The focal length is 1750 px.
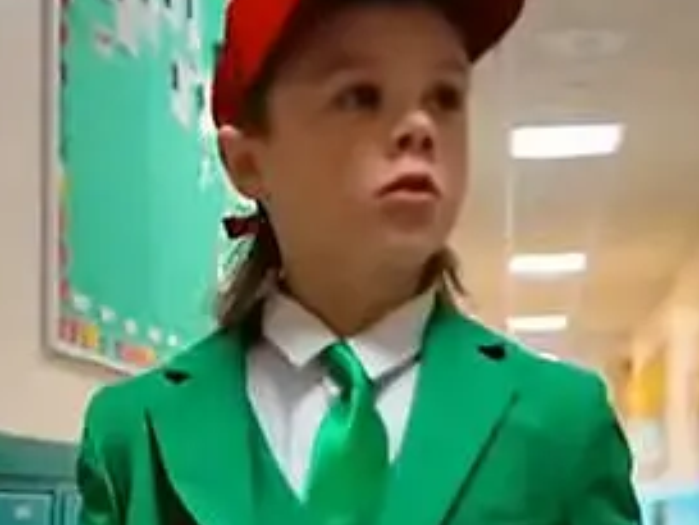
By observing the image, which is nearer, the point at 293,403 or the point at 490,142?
the point at 293,403

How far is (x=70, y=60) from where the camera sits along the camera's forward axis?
1636 mm

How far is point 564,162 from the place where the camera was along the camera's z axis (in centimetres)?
675

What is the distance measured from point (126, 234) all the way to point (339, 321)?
1.06m

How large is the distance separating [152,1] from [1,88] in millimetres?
657

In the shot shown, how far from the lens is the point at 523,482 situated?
81 cm

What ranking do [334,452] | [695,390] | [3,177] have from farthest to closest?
[695,390]
[3,177]
[334,452]

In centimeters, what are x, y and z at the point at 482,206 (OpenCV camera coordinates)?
(54, -23, 705)

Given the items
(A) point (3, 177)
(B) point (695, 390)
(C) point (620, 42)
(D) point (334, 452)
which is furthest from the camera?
(B) point (695, 390)

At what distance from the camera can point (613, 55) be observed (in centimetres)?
524

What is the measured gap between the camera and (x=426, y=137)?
2.79 ft

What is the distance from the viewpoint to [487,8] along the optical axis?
0.92 m

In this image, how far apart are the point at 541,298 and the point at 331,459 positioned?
9824mm

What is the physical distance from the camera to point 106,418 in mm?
858

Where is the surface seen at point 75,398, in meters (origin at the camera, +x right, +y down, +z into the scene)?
(-0.27, 0.13, 1.73)

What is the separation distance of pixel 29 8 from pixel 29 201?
0.17m

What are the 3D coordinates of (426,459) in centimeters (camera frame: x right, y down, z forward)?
(4, 9, 81)

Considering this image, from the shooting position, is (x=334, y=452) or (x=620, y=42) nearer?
(x=334, y=452)

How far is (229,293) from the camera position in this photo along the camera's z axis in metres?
0.93

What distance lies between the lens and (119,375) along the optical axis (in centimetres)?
192

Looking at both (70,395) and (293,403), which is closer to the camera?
(293,403)

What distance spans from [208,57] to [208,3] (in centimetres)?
8

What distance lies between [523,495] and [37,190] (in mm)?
820
